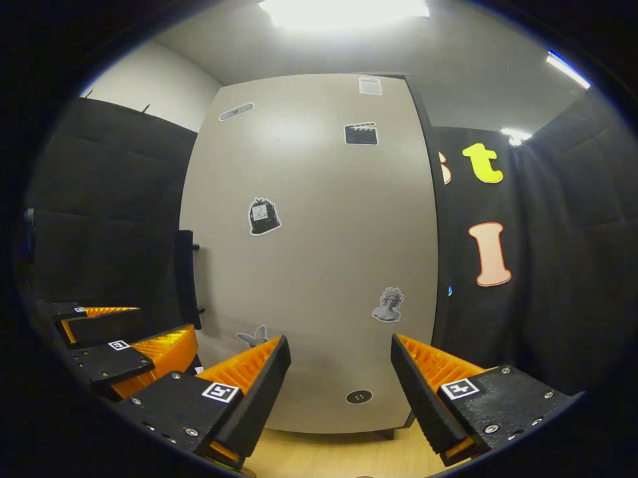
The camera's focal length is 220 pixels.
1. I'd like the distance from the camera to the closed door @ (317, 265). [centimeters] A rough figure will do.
25 cm
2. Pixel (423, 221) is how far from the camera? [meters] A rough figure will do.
0.24 m
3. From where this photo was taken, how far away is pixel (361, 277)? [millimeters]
244 mm
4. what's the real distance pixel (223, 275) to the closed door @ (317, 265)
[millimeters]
123 mm
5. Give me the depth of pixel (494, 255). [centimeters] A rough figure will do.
62 cm
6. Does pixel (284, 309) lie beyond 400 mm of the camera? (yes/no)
no
